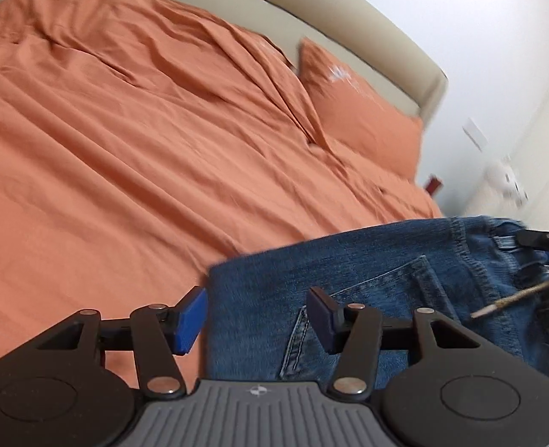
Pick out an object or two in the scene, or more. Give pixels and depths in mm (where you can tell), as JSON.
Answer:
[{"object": "bed", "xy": [86, 188], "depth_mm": 265}, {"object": "jeans", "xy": [384, 295]}]

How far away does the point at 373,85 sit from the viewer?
1.214m

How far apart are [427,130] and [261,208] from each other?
1516 millimetres

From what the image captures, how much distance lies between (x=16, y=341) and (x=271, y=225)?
32.5cm

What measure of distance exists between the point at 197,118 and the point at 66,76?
256 millimetres

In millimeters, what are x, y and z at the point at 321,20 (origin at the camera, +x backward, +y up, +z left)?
(-1008, 754, -182)

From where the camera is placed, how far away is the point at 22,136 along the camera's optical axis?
0.243 m

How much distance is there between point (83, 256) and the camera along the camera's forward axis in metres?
0.220

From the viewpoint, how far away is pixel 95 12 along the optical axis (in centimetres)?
53.6

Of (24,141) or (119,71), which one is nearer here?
(24,141)

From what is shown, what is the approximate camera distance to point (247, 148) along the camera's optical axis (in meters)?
0.563

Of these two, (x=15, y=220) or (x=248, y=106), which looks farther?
(x=248, y=106)

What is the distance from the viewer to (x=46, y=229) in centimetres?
21.1

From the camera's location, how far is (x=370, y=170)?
3.106 ft

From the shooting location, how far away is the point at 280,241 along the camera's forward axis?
0.398 meters

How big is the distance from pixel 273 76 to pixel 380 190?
0.459 meters

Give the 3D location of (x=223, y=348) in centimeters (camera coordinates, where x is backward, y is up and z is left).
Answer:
(-22.1, -9.3, 3.7)

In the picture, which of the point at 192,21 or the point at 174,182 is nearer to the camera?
the point at 174,182
